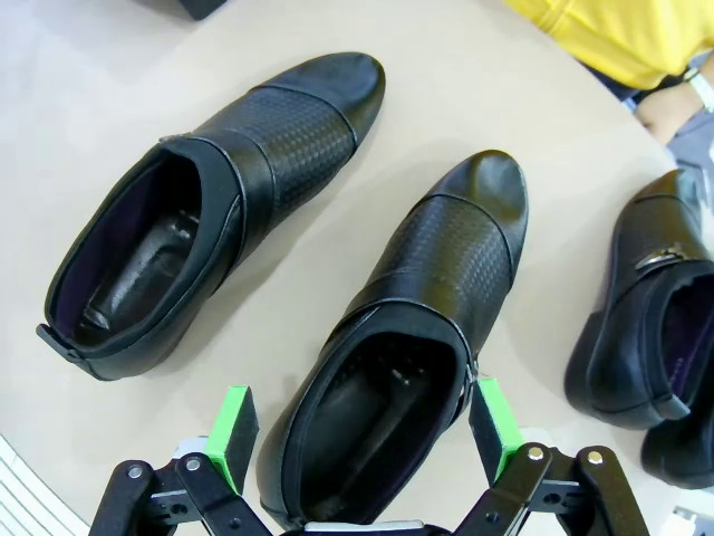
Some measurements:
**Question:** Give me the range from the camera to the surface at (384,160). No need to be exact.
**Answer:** Around 28 centimeters.

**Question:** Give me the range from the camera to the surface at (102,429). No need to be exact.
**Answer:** Around 22 centimeters.

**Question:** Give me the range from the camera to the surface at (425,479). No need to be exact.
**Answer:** Around 25 centimeters.

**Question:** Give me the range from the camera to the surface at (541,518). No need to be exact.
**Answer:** Around 26 centimeters.

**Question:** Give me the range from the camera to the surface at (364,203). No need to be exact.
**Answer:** Around 27 centimeters.

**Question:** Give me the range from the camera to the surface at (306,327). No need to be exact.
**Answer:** Around 26 centimeters.

